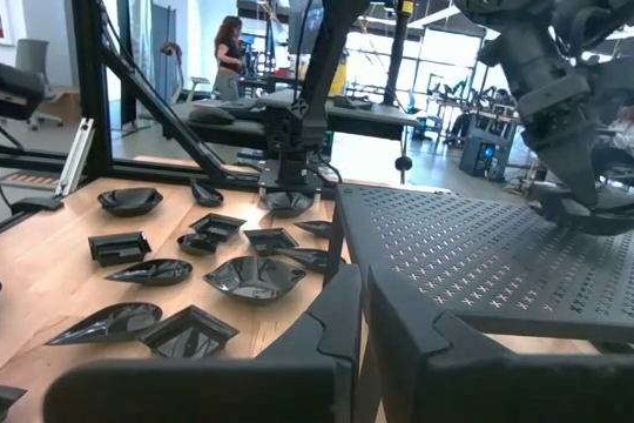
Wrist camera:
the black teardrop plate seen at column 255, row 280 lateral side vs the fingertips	left
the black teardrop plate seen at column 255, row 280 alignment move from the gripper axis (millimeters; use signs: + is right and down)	-90, 153
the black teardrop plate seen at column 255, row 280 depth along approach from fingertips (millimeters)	263
